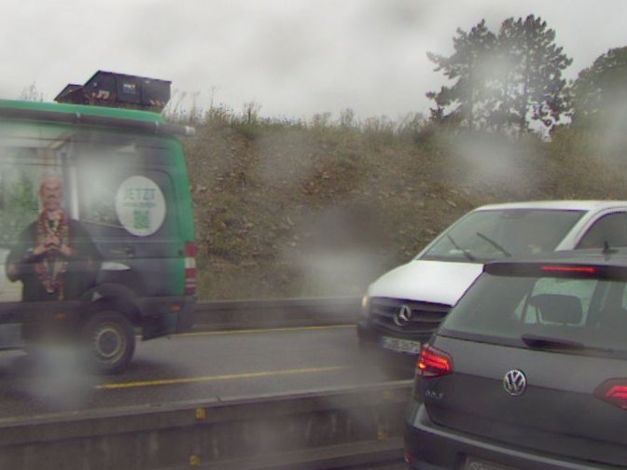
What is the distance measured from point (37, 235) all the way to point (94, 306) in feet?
3.12

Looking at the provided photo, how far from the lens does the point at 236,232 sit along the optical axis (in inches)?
420

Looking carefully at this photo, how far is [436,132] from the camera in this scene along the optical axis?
39702 mm

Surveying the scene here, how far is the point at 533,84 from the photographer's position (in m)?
68.4

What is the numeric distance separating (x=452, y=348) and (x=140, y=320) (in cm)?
635

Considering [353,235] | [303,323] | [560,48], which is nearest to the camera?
[303,323]

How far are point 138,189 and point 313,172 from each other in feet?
70.0

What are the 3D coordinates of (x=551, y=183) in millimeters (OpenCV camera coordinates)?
(9046, -1943, 38419)

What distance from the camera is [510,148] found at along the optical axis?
41060 millimetres

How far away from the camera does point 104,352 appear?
9619mm

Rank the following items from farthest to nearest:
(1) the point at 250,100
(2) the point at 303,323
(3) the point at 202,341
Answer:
(1) the point at 250,100
(2) the point at 303,323
(3) the point at 202,341

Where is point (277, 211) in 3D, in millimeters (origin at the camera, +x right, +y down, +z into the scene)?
(-1116, -662, 27189)

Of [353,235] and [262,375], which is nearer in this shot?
[262,375]

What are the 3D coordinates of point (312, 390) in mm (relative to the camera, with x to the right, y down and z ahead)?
(-25, 972, 6080)

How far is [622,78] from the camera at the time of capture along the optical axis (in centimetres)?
8548

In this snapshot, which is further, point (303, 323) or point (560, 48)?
point (560, 48)

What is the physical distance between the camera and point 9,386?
28.4 ft

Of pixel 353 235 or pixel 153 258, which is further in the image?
pixel 353 235

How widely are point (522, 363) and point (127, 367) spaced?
21.8 feet

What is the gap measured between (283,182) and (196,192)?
1896 centimetres

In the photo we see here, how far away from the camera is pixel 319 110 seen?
37562mm

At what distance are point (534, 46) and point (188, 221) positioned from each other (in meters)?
61.6

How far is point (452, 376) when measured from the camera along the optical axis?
12.8 feet
